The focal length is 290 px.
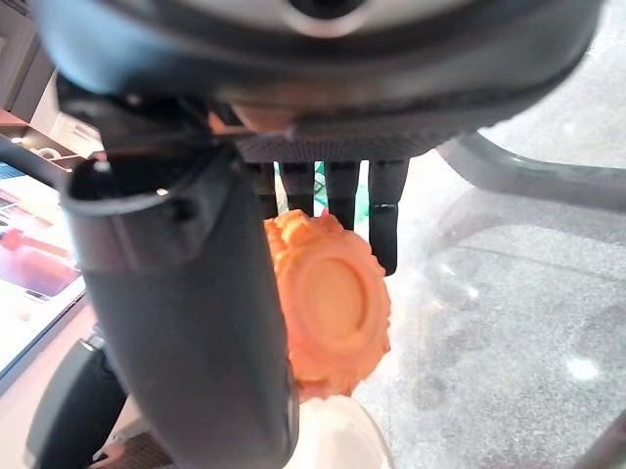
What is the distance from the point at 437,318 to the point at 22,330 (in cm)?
112.8

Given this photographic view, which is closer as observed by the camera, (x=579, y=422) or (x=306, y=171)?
(x=306, y=171)

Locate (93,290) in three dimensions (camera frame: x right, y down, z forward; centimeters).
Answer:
(-3.3, 0.7, 4.4)

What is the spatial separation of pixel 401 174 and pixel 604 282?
466 millimetres

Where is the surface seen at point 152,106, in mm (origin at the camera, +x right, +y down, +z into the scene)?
(-25, -21, 45)

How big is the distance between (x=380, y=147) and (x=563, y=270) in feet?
1.735

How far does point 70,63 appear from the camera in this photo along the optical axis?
0.040 metres

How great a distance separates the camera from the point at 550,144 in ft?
1.842

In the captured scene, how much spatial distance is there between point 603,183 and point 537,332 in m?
0.252

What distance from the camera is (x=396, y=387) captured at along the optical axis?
581 millimetres

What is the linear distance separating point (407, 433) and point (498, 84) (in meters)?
0.606

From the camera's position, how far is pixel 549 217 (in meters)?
0.506

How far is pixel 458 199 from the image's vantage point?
27.39 inches

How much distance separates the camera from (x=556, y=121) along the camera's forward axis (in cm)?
57.7

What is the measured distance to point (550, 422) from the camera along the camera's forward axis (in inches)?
14.86

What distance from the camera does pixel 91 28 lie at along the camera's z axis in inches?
1.48

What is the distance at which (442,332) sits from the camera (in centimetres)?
56.3

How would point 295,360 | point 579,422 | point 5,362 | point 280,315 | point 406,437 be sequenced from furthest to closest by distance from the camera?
point 5,362 → point 406,437 → point 579,422 → point 295,360 → point 280,315

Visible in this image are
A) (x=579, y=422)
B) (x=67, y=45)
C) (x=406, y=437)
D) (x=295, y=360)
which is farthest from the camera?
(x=406, y=437)

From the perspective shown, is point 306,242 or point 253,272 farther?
point 306,242

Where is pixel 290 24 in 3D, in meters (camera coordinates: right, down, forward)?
(-0.003, -0.031, 0.042)

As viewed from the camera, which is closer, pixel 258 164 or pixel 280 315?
pixel 280 315

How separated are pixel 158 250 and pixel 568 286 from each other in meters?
0.560
